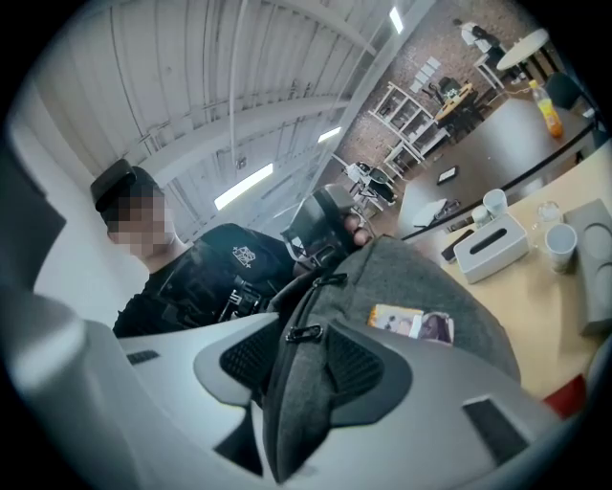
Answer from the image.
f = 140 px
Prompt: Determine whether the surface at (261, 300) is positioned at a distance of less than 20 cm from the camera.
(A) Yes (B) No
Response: B

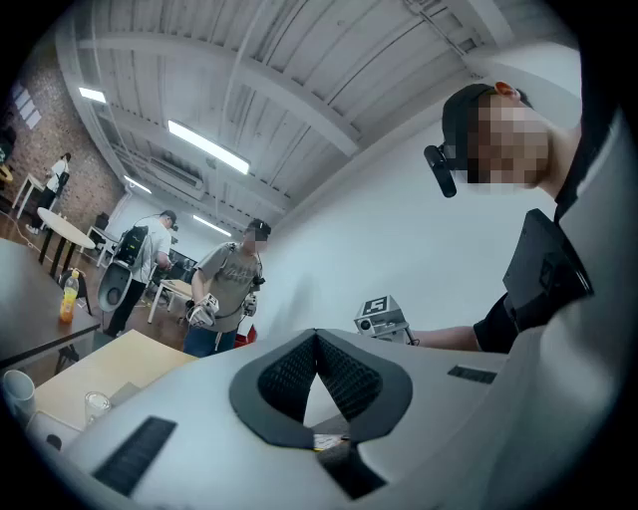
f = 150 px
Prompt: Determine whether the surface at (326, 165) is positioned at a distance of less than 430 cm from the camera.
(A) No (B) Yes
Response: B

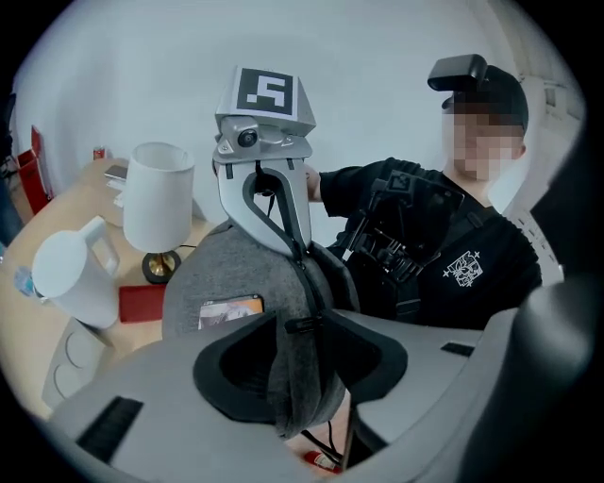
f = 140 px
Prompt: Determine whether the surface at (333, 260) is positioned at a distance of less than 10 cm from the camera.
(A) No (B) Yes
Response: A

